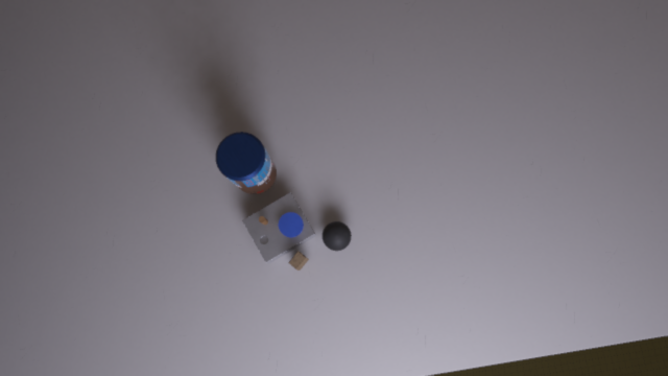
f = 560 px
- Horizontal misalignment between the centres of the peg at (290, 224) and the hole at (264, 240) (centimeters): 4.4 cm
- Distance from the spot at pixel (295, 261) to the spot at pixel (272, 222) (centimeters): 6.9 cm
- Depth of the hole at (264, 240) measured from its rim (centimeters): 0.5 cm
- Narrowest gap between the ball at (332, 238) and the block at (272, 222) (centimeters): 0.9 cm
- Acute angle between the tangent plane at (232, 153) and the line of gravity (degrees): 90 degrees
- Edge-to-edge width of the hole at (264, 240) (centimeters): 1.3 cm
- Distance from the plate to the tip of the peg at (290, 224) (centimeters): 0.8 cm
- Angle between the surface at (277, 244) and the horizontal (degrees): 0 degrees
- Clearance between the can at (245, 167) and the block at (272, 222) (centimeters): 2.6 cm
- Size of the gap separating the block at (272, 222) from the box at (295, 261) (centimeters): 1.0 cm
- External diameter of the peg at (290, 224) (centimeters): 3.5 cm
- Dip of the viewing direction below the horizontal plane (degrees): 80 degrees
